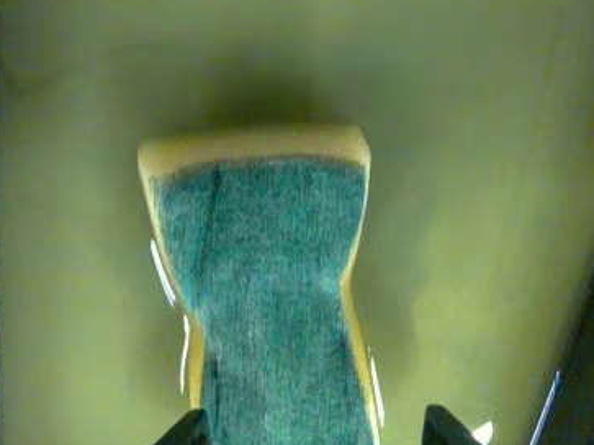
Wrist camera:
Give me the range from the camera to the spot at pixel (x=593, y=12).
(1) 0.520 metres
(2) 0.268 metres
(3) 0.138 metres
3
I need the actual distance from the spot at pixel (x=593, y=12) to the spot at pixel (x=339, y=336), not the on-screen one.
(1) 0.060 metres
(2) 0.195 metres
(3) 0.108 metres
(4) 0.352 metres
3
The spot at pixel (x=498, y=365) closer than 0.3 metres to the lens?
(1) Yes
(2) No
1
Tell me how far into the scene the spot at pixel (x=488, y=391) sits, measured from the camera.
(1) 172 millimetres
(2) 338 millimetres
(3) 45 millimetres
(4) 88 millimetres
1
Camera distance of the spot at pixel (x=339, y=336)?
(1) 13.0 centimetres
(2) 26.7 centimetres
1
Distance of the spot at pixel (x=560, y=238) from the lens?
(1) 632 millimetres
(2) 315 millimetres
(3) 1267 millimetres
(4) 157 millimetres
4
